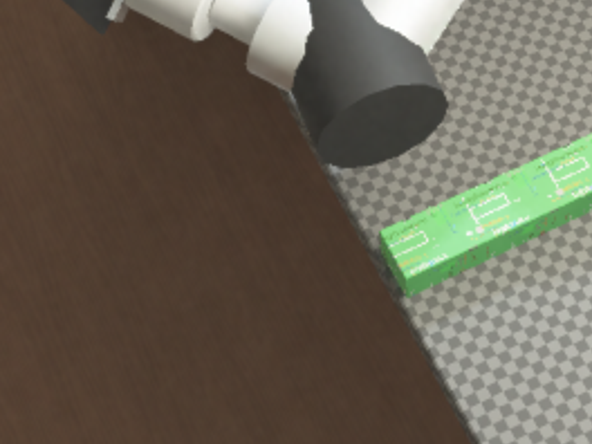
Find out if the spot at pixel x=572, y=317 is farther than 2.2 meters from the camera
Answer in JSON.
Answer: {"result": false}
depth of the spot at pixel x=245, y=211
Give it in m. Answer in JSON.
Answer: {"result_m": 2.34}
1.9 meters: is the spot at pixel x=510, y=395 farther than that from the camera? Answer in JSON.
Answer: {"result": false}
